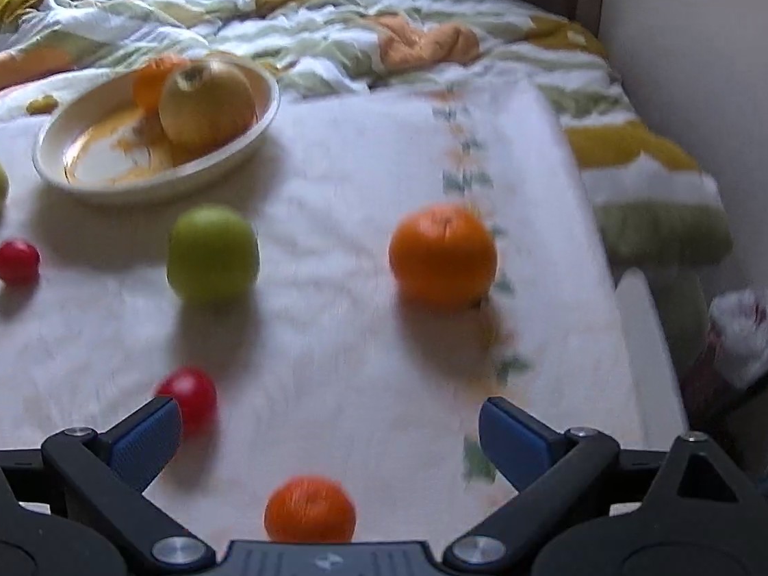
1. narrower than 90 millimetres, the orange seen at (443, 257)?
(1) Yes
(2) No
(1)
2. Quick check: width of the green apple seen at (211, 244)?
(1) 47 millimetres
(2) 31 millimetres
(1)
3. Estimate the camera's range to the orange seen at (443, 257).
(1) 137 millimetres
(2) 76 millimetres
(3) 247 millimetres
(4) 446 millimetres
(3)
